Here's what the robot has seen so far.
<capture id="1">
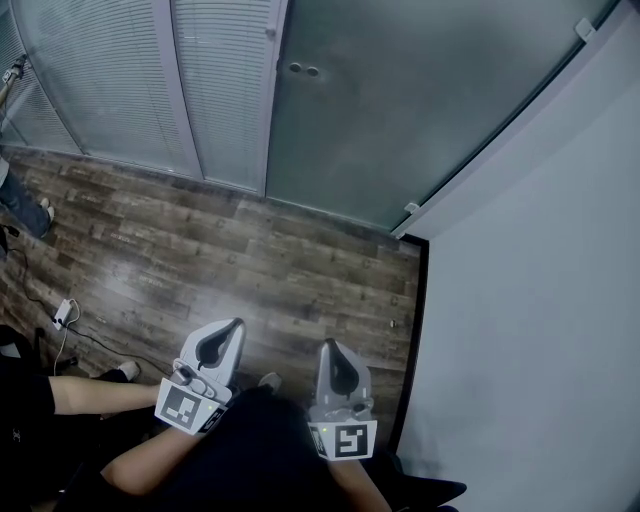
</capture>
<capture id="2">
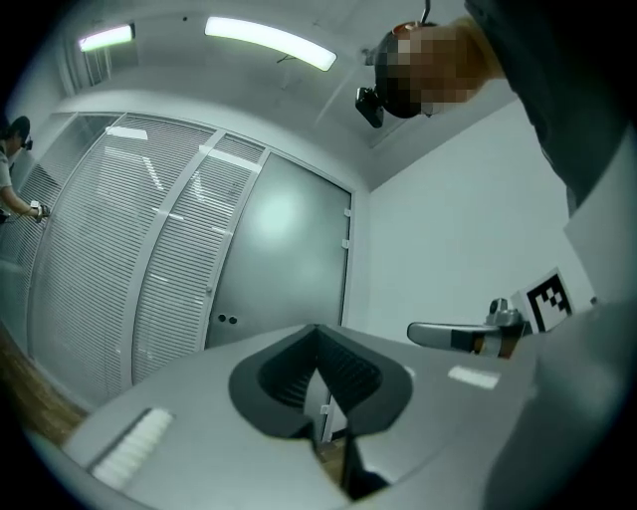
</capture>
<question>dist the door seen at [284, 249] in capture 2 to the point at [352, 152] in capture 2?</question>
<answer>1.479 m</answer>
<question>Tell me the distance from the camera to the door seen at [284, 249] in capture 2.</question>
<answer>0.925 m</answer>
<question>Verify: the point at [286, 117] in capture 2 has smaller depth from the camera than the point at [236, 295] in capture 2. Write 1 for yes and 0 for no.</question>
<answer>0</answer>
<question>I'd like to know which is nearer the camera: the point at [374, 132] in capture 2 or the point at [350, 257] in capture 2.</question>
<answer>the point at [350, 257] in capture 2</answer>
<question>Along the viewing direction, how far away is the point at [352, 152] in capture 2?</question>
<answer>1.570 m</answer>
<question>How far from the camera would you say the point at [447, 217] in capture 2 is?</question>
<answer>0.765 m</answer>
